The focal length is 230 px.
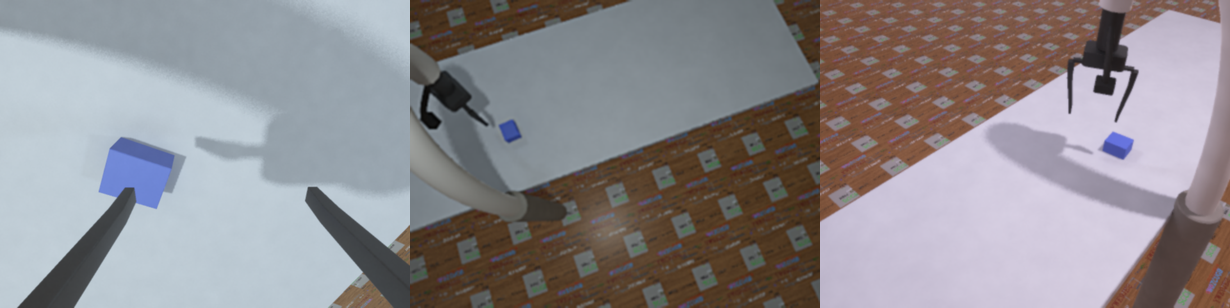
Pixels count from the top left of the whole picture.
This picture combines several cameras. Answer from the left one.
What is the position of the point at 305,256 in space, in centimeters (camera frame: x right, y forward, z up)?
(12.7, 28.8, -12.9)

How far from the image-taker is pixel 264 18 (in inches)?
7.40

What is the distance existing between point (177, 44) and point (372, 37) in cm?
16.8

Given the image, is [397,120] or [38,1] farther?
[397,120]

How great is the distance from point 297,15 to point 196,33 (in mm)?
84

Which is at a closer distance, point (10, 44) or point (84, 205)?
point (10, 44)

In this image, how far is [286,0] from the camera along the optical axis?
0.603 feet

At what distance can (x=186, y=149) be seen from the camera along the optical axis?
22.8 centimetres

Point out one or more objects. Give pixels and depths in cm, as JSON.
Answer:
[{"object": "block", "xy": [136, 171], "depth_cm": 19.9}]

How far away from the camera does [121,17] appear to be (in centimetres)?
18.3

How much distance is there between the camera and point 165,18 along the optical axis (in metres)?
0.185

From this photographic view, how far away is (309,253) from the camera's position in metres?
0.286

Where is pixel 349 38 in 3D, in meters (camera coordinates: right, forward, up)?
(0.124, 0.196, 0.099)

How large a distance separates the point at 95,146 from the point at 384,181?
30.8 centimetres

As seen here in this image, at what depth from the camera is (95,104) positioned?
8.18 inches

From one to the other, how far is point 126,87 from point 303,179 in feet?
0.661

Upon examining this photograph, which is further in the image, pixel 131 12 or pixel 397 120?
pixel 397 120

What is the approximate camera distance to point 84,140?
0.722ft
